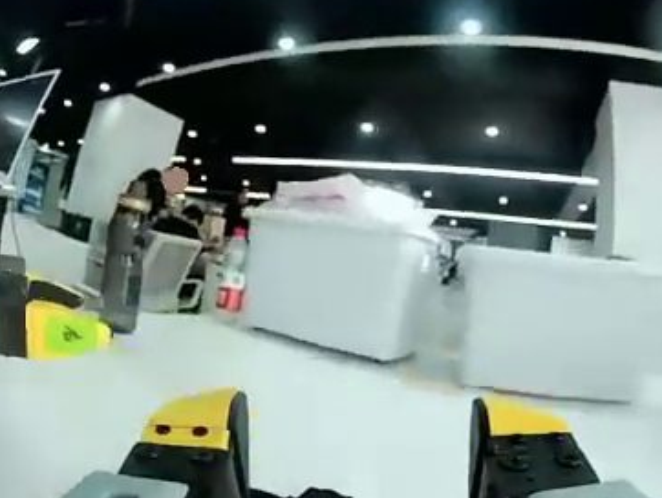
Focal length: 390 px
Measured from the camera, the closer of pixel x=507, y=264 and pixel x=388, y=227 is pixel x=507, y=264.
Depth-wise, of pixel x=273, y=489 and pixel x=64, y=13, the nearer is pixel x=273, y=489.
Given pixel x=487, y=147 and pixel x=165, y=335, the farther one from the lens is pixel x=487, y=147.
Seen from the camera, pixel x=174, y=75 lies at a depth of 4213 mm.
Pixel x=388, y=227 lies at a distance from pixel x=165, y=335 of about 456 mm.
